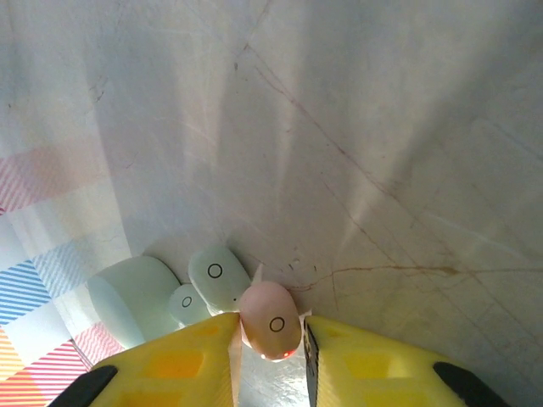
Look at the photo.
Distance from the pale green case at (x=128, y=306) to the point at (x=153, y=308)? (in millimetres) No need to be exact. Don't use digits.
Nine millimetres.
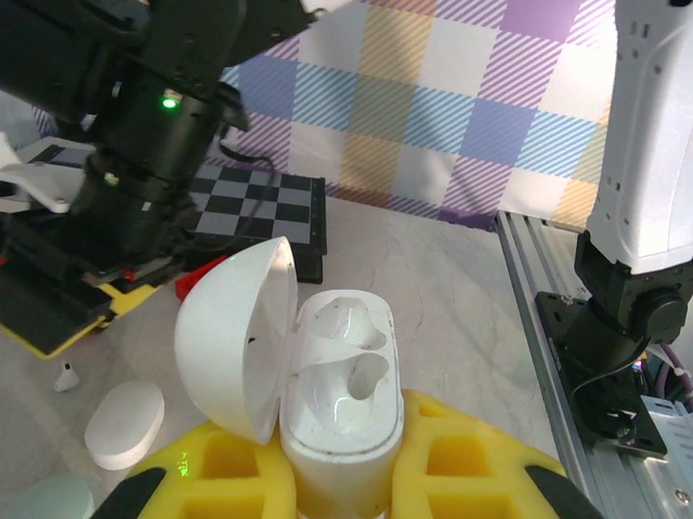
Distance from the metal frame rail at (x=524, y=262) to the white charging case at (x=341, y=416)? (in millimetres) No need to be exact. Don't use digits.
Five hundred sixty-three millimetres.
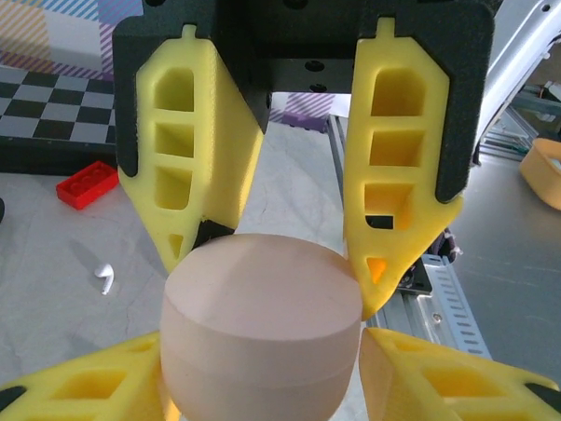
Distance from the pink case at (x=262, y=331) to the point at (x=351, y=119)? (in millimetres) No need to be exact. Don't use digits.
Forty-eight millimetres.
